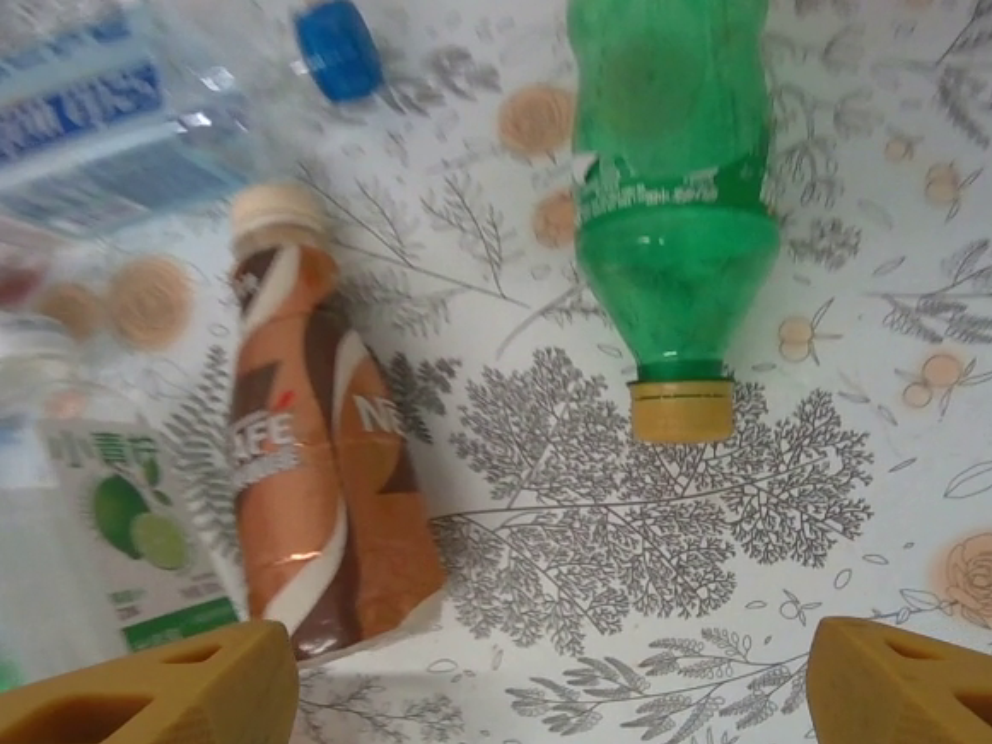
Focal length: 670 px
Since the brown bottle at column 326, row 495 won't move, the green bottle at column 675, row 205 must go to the left in the image to meet it.
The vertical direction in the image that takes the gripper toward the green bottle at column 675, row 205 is up.
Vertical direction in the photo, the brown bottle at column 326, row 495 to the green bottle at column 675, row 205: up.
